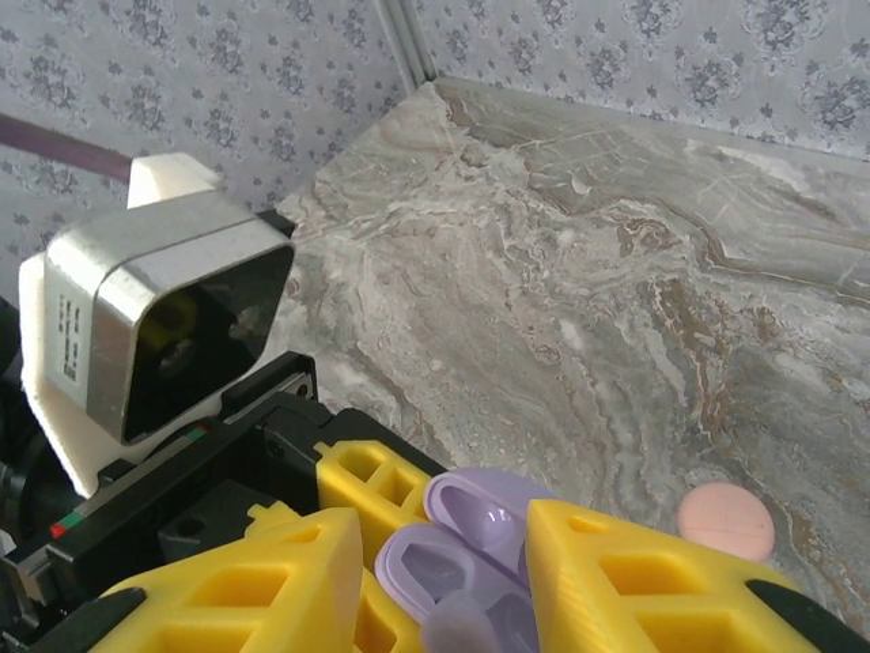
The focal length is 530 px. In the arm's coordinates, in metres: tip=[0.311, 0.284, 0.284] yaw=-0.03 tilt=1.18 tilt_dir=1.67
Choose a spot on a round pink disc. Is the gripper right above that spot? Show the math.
Round pink disc: at (721, 517)
Going straight down, the gripper lands at: (488, 583)
Error right in the picture ≈ 0.093 m
Error up in the picture ≈ 0.080 m
Picture right, in the arm's axes = (cos(yaw), sin(yaw)) = (cos(-0.03), sin(-0.03)) = (1.000, -0.030)
Picture up, in the arm's axes = (-sin(yaw), cos(yaw)) = (0.030, 1.000)
Move = error right × picture right + error up × picture up = 0.093 × (1.000, -0.030) + 0.080 × (0.030, 1.000) = (0.095, 0.077) m
Target = tip + move = (0.311, 0.284) + (0.095, 0.077) = (0.406, 0.361) m
Length of the move = √(0.095² + 0.077²) = 0.122 m
Lined up (within 0.02 m)? 0.122 ≥ 0.02, so no
